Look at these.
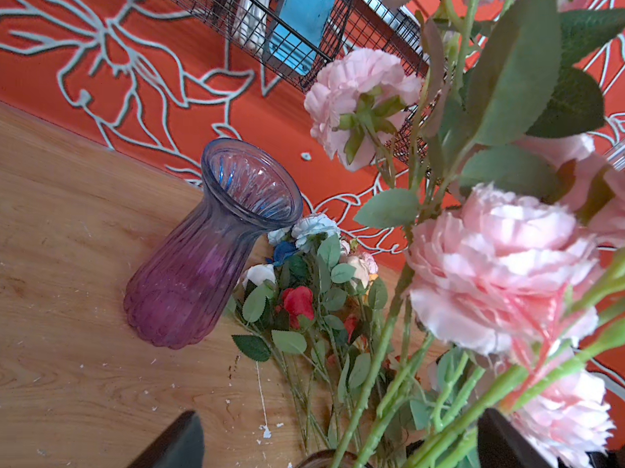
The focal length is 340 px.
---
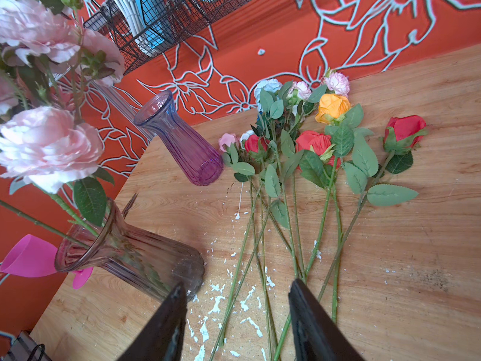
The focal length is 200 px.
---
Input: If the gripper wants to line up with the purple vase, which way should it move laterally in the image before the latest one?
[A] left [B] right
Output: A
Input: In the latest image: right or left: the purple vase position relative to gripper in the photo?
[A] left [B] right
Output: A
